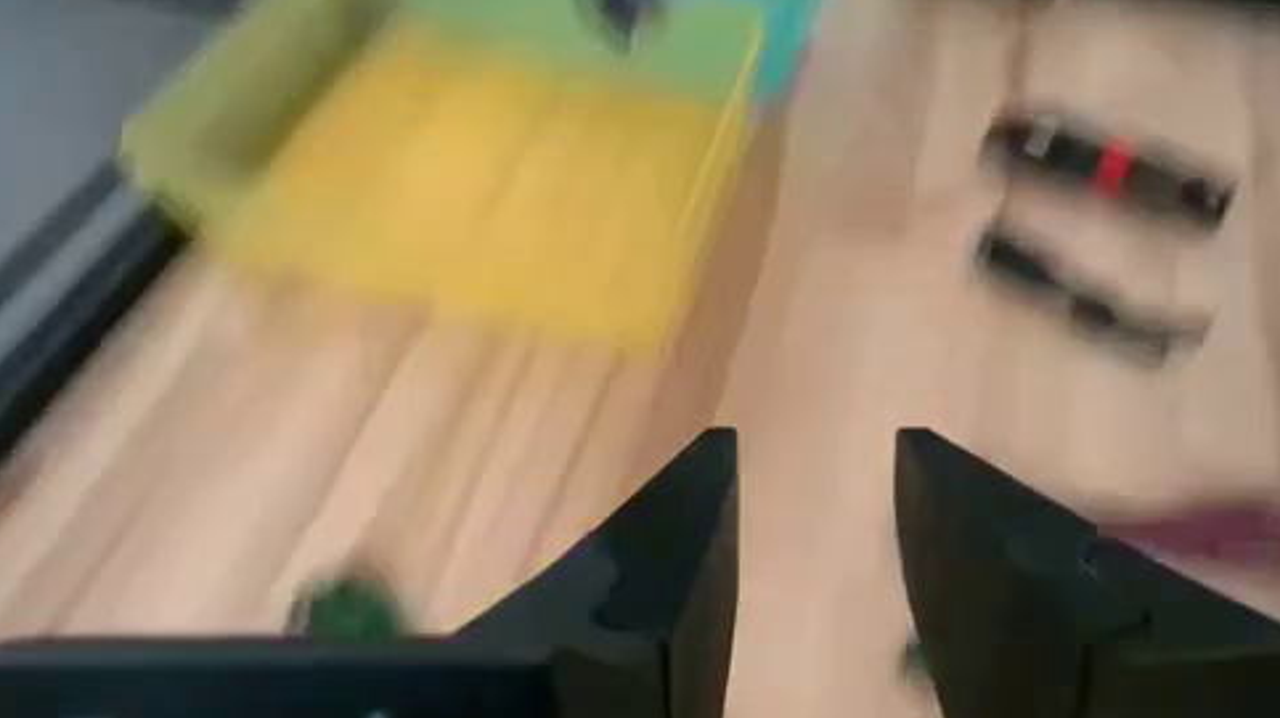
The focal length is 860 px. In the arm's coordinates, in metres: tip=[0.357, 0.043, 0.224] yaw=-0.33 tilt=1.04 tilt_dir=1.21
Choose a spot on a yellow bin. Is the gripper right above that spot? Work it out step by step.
Yellow bin: at (409, 144)
Where the gripper would land: below the picture
Gap right in the picture ~ -0.184 m
Gap up in the picture ~ 0.318 m
Picture right, in the arm's axes = (cos(yaw), sin(yaw)) = (cos(-0.33), sin(-0.33)) = (0.946, -0.324)
Picture up, in the arm's axes = (-sin(yaw), cos(yaw)) = (0.324, 0.946)
Move = gap right * picture right + gap up * picture up = -0.184 * (0.946, -0.324) + 0.318 * (0.324, 0.946) = (-0.071, 0.360) m
Target = tip + move = (0.357, 0.043) + (-0.071, 0.360) = (0.286, 0.403) m
Distance to move = sqrt((-0.071)**2 + 0.360**2) = 0.367 m
Lined up (within 0.02 m)? 0.367 >= 0.02, so no
